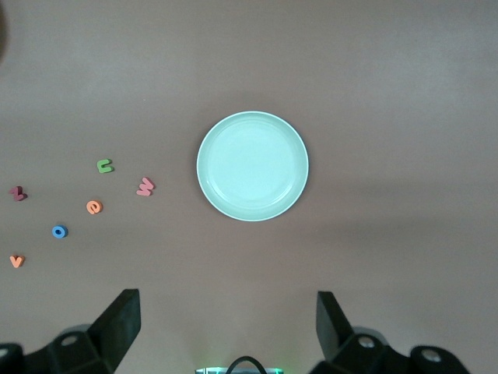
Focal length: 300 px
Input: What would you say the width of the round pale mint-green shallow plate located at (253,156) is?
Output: 19.8 centimetres
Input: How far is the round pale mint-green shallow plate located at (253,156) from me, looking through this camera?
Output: 55.3 centimetres
